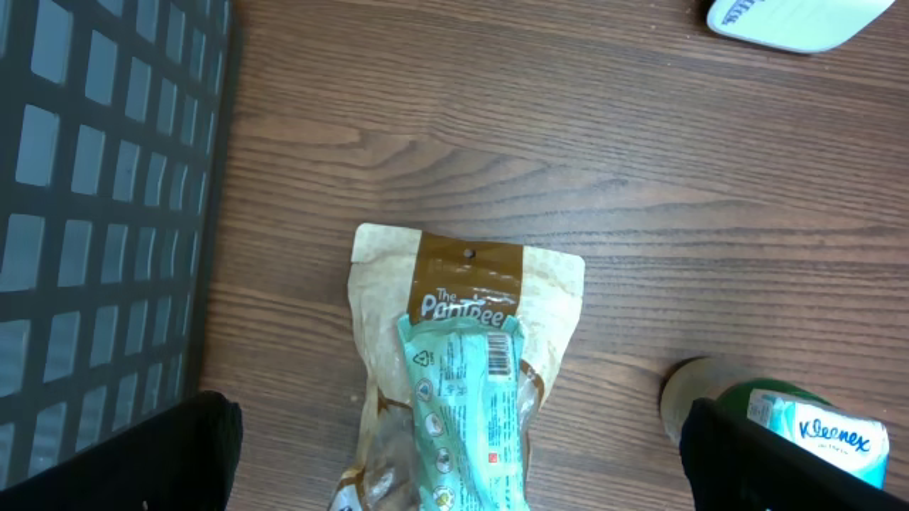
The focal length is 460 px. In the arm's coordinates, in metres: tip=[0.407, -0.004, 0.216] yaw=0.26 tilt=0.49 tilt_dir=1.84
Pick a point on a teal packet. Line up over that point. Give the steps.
Teal packet: pixel (462, 354)
Going straight down, the gripper lands at: (455, 324)
Offset right in the picture ≈ 0.004 m
Offset up in the picture ≈ -0.016 m
Picture right, in the arm's axes = (cos(yaw), sin(yaw)) = (cos(0.26), sin(0.26)) = (0.966, 0.257)
Picture up, in the arm's axes = (-sin(yaw), cos(yaw)) = (-0.257, 0.966)
Move = offset right × picture right + offset up × picture up = 0.004 × (0.966, 0.257) + (-0.016) × (-0.257, 0.966) = (0.008, -0.014) m
New position = tip + move = (0.407, -0.004) + (0.008, -0.014) = (0.415, -0.018) m
Length of the move = √(0.008² + (-0.014)²) = 0.016 m
Already lined up (within 0.02 m)? 0.016 < 0.02, so yes
